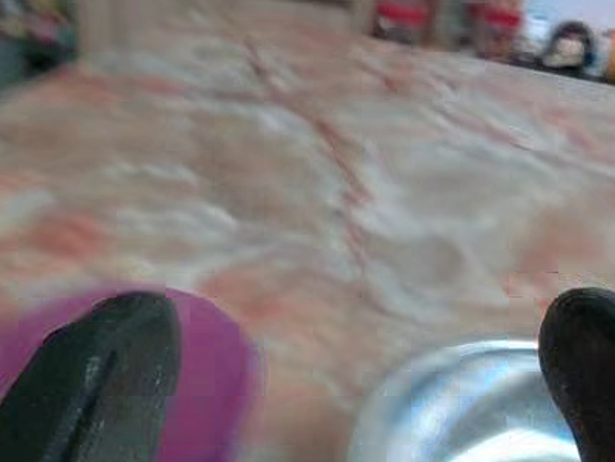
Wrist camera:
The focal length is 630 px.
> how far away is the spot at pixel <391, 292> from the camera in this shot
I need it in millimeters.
350 millimetres.
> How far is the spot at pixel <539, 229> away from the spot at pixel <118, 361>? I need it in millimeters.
414 millimetres.
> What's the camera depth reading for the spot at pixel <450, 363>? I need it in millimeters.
239 millimetres.
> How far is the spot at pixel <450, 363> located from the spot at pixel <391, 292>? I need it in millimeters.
112 millimetres.
